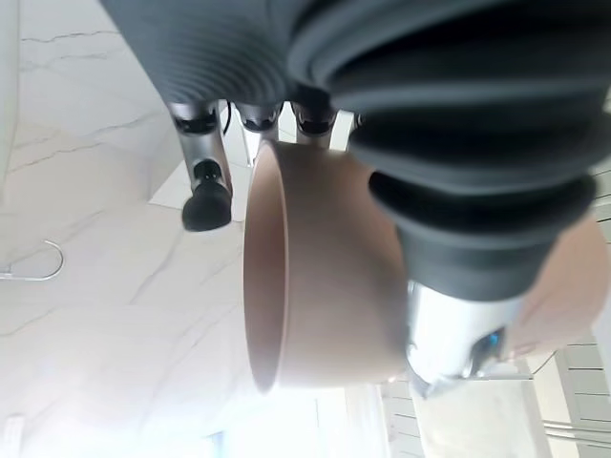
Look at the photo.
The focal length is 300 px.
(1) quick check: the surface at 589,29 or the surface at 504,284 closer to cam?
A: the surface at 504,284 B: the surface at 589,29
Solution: B
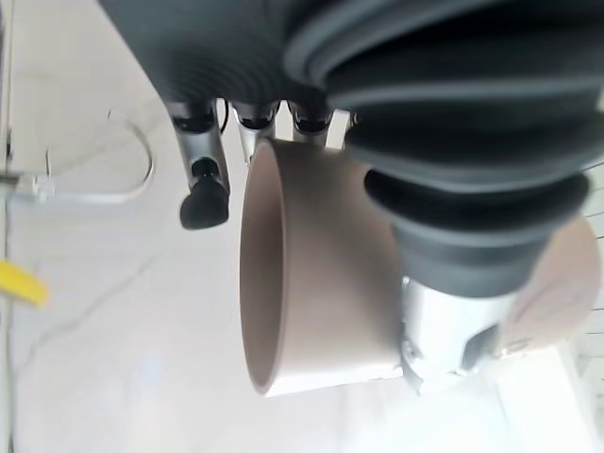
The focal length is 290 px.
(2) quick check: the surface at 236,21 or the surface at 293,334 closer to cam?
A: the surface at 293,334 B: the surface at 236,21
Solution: B
